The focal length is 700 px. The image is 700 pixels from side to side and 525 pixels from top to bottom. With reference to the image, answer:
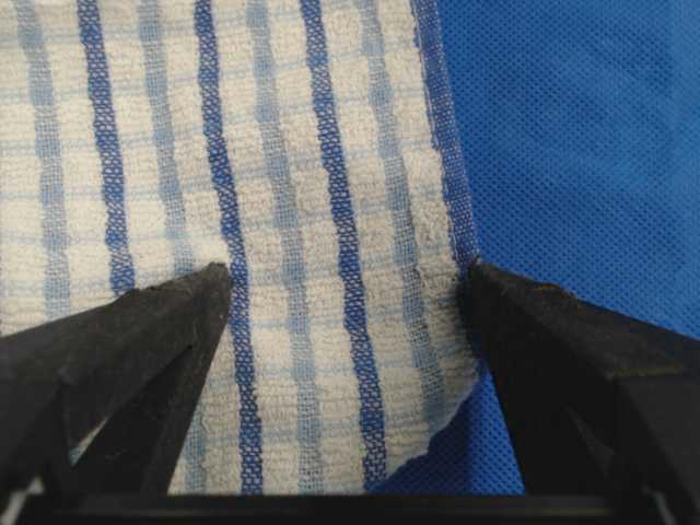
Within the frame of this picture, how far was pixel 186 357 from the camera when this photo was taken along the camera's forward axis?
5.59 inches

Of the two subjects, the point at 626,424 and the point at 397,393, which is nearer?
the point at 626,424

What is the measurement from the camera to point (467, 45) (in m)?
0.18

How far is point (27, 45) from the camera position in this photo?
16.9cm

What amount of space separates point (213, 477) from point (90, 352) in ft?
0.26

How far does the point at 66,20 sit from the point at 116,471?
109 mm

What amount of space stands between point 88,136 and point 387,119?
0.07 m

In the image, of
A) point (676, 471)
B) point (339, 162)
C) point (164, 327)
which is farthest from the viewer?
point (339, 162)

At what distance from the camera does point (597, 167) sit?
179 millimetres

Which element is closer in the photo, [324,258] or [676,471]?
[676,471]

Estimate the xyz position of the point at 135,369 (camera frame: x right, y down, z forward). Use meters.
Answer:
(-0.033, 0.018, 0.113)

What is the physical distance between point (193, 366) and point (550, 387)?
0.234 feet

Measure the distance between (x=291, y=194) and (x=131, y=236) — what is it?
4.1 centimetres

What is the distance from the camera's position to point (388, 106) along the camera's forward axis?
0.17 metres

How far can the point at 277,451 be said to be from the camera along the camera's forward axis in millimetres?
171

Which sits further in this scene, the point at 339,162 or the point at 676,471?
the point at 339,162

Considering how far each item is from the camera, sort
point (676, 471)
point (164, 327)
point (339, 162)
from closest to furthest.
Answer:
point (676, 471)
point (164, 327)
point (339, 162)

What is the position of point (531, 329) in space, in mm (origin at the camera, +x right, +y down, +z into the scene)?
(34, 13, 121)

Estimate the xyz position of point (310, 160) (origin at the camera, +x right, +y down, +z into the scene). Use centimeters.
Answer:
(-0.7, -2.4, 17.2)

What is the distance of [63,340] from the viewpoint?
109 mm

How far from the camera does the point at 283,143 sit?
0.17m

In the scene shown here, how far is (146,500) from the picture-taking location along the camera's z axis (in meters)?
0.09
